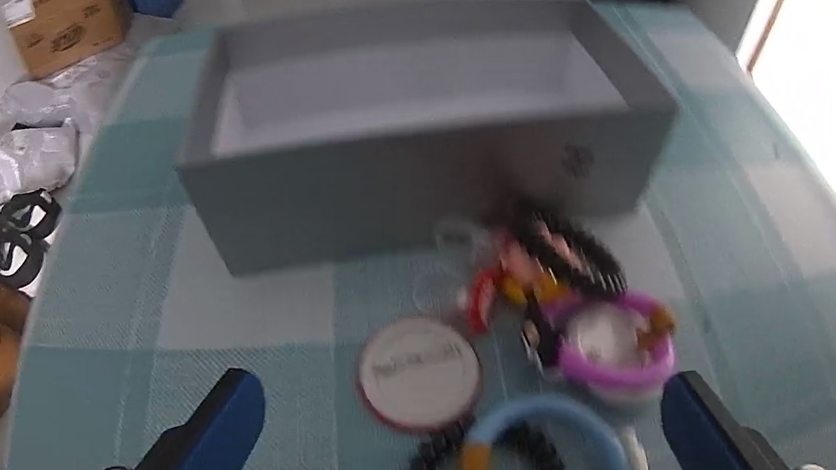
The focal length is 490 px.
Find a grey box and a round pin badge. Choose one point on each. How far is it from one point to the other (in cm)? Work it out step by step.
Grey box: pixel (273, 150), depth ~ 14.1 cm
Round pin badge: pixel (419, 368), depth ~ 16.4 cm
Offset in the image plane ~ 8.4 cm
Depth offset = 16.4 - 14.1 = 2.3 cm
Total distance = sqrt(offset in the image plane**2 + depth offset**2) = sqrt(8.4**2 + 2.3**2) = 8.7 cm
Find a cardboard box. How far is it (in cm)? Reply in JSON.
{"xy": [70, 11], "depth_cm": 70.3}
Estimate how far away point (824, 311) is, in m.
0.185
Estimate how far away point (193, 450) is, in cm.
7.2
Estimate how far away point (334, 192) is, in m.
0.162
